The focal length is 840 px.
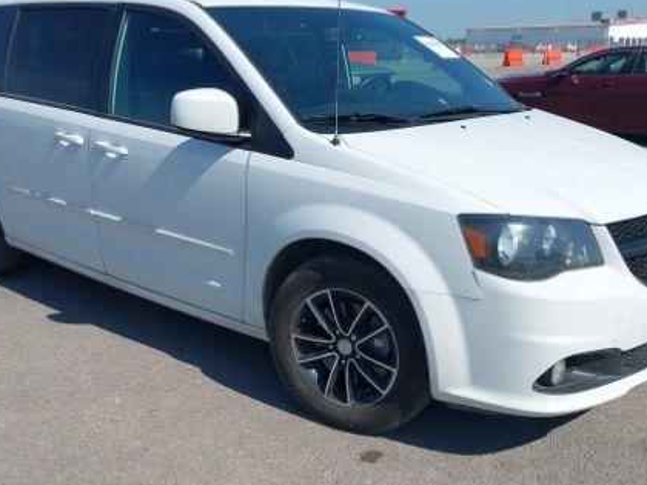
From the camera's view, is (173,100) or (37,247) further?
(37,247)

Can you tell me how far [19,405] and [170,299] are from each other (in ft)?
2.89

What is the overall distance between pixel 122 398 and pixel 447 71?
2.49 meters

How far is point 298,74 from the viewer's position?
394 centimetres

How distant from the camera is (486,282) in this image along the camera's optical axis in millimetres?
3078

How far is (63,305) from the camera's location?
5316 millimetres

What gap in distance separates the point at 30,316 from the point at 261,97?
7.60 ft

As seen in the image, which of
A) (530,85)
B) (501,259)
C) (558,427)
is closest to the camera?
(501,259)

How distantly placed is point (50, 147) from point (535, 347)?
3035 millimetres

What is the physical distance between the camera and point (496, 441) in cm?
358

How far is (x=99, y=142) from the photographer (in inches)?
175

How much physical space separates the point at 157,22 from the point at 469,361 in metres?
2.39

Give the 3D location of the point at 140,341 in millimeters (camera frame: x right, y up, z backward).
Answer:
(-1017, -549, -4701)

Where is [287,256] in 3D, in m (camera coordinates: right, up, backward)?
(-0.16, -0.06, -3.68)

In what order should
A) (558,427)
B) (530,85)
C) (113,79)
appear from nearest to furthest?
(558,427) < (113,79) < (530,85)

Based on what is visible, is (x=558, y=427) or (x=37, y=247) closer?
(x=558, y=427)

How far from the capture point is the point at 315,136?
3.57 metres

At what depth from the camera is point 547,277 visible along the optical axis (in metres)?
3.10

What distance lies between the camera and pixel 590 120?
12.1m

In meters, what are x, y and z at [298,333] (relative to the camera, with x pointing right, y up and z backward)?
(-0.11, -0.40, -3.70)

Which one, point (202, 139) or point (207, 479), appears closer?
point (207, 479)

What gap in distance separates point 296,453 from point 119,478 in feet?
2.33

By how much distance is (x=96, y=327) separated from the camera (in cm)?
493
